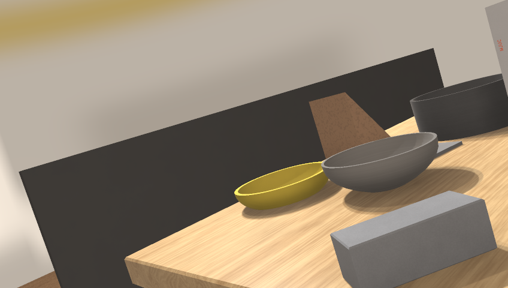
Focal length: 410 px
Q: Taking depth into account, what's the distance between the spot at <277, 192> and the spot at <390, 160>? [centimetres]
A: 12.1
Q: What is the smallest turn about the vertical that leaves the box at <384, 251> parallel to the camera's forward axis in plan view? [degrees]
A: 83
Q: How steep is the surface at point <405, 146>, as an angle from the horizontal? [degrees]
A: 67
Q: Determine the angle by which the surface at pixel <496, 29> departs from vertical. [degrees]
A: 0
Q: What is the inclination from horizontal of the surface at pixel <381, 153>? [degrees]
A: 59
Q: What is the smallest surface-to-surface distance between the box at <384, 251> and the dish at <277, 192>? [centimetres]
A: 17.9
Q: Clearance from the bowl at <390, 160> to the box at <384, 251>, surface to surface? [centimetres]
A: 9.5
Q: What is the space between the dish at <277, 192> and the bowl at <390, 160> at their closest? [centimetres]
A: 1.3
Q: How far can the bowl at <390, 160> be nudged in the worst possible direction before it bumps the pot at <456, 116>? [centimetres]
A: 9.9
